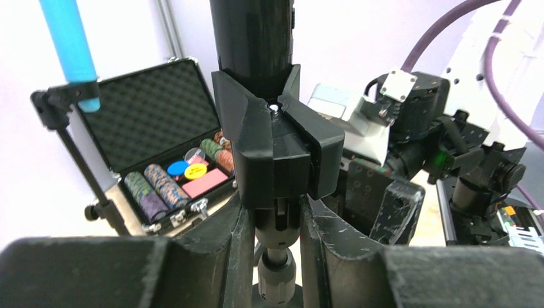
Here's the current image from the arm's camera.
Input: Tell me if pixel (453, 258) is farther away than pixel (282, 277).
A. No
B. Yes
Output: A
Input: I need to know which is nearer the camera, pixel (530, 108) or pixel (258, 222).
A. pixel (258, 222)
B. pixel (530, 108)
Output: A
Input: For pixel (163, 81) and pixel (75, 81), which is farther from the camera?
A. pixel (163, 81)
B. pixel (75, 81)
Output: A
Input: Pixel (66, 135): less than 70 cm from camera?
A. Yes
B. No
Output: A
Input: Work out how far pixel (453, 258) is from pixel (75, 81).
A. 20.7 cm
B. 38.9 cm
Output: B
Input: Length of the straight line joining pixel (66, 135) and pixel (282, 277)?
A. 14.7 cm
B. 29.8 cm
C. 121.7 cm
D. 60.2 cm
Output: B
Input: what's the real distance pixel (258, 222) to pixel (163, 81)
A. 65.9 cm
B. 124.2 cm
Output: A
